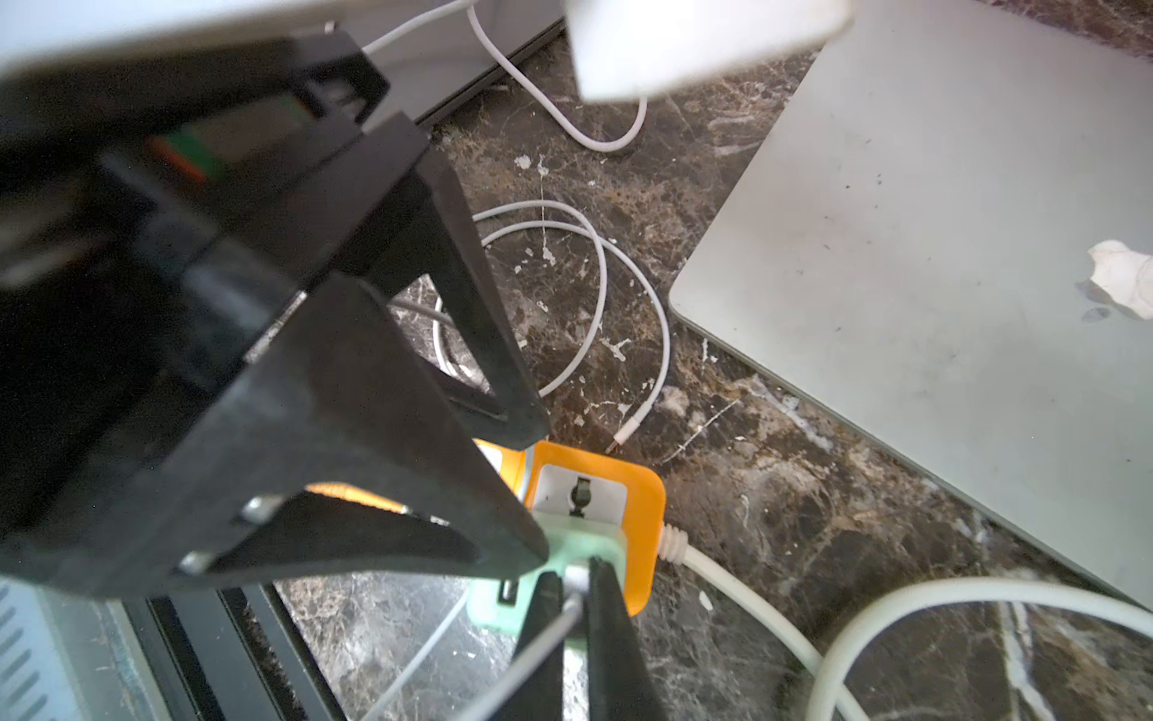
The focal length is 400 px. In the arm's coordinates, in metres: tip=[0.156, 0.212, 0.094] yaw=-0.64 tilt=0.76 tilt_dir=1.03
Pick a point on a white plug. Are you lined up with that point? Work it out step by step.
White plug: pixel (576, 577)
Where the gripper would land if it went straight down: (594, 542)
Gap right in the picture ≈ 0.000 m
Gap up in the picture ≈ 0.002 m
Picture right, in the arm's axes = (cos(yaw), sin(yaw)) = (cos(-0.64), sin(-0.64)) = (0.802, -0.597)
Picture up, in the arm's axes = (-sin(yaw), cos(yaw)) = (0.597, 0.802)
Move = gap right · picture right + gap up · picture up = 0.000 · (0.802, -0.597) + 0.002 · (0.597, 0.802) = (0.001, 0.002) m
Target = tip + move = (0.156, 0.212) + (0.001, 0.002) = (0.157, 0.214) m
Distance to move = √(0.001² + 0.002²) = 0.002 m
Lined up (within 0.02 m)? 0.002 < 0.02, so yes
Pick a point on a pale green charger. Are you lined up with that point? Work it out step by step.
Pale green charger: pixel (490, 601)
Where the gripper would land if it went straight down: (594, 542)
Gap right in the picture ≈ -0.024 m
Gap up in the picture ≈ -0.005 m
Picture right, in the arm's axes = (cos(yaw), sin(yaw)) = (cos(-0.64), sin(-0.64)) = (0.802, -0.597)
Picture up, in the arm's axes = (-sin(yaw), cos(yaw)) = (0.597, 0.802)
Move = gap right · picture right + gap up · picture up = -0.024 · (0.802, -0.597) + (-0.005) · (0.597, 0.802) = (-0.022, 0.010) m
Target = tip + move = (0.156, 0.212) + (-0.022, 0.010) = (0.134, 0.222) m
Distance to move = √((-0.022)² + 0.010²) = 0.024 m
Lined up (within 0.02 m)? 0.024 ≥ 0.02, so no
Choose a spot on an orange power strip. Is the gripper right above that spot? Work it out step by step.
Orange power strip: pixel (646, 531)
Where the gripper would land if it went straight down: (594, 542)
Gap right in the picture ≈ 0.020 m
Gap up in the picture ≈ 0.008 m
Picture right, in the arm's axes = (cos(yaw), sin(yaw)) = (cos(-0.64), sin(-0.64)) = (0.802, -0.597)
Picture up, in the arm's axes = (-sin(yaw), cos(yaw)) = (0.597, 0.802)
Move = gap right · picture right + gap up · picture up = 0.020 · (0.802, -0.597) + 0.008 · (0.597, 0.802) = (0.021, -0.006) m
Target = tip + move = (0.156, 0.212) + (0.021, -0.006) = (0.177, 0.206) m
Distance to move = √(0.021² + (-0.006)²) = 0.022 m
Lined up (within 0.02 m)? 0.022 ≥ 0.02, so no
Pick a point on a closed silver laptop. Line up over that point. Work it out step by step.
Closed silver laptop: pixel (936, 249)
Where the gripper would land if it went straight down: (594, 542)
Gap right in the picture ≈ 0.150 m
Gap up in the picture ≈ 0.114 m
Picture right, in the arm's axes = (cos(yaw), sin(yaw)) = (cos(-0.64), sin(-0.64)) = (0.802, -0.597)
Picture up, in the arm's axes = (-sin(yaw), cos(yaw)) = (0.597, 0.802)
Move = gap right · picture right + gap up · picture up = 0.150 · (0.802, -0.597) + 0.114 · (0.597, 0.802) = (0.188, 0.002) m
Target = tip + move = (0.156, 0.212) + (0.188, 0.002) = (0.344, 0.214) m
Distance to move = √(0.188² + 0.002²) = 0.188 m
Lined up before moving (within 0.02 m)? 0.188 ≥ 0.02, so no
